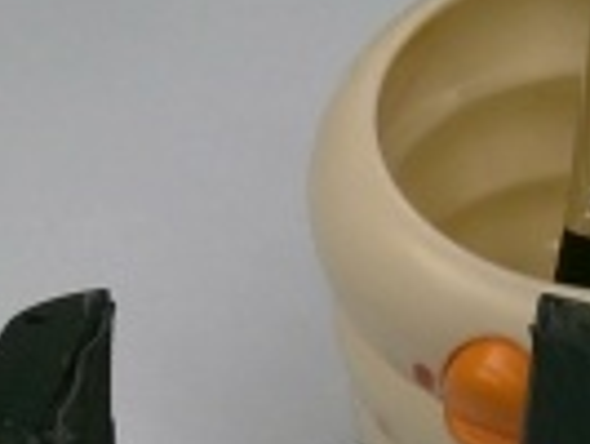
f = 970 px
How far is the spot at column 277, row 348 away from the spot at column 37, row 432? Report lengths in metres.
Roughly 0.188m.
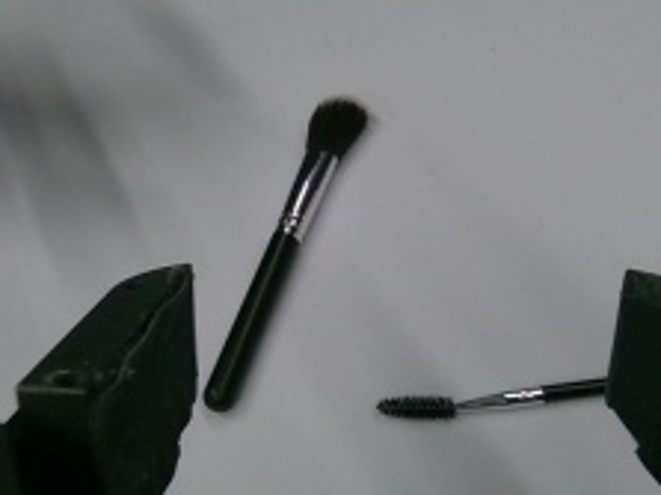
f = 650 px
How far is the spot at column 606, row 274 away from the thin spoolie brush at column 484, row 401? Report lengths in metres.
Roughly 0.071m.
